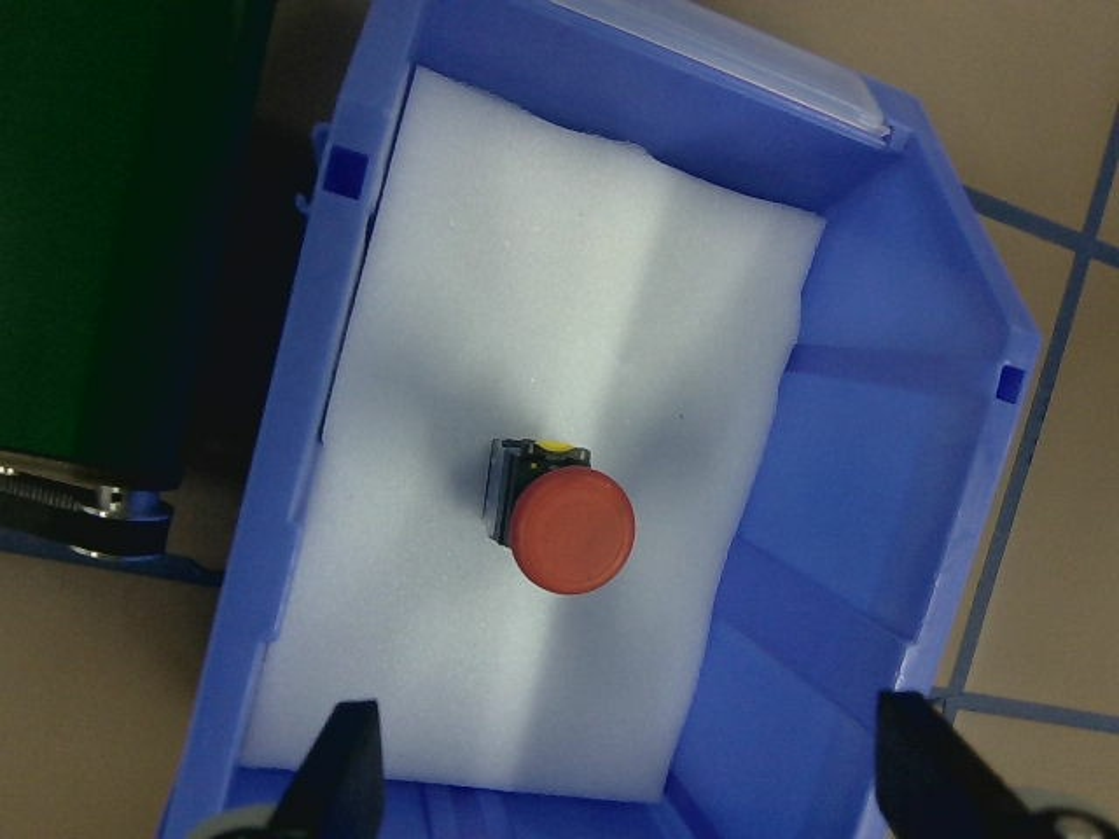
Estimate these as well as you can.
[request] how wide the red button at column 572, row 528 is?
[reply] Maybe 0.037 m.
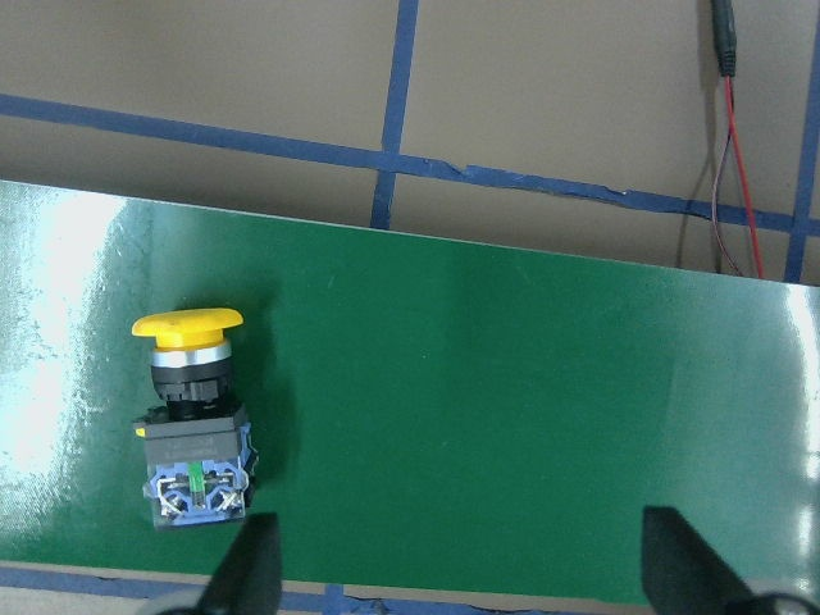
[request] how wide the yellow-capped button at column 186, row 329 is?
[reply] Maybe 0.015 m.
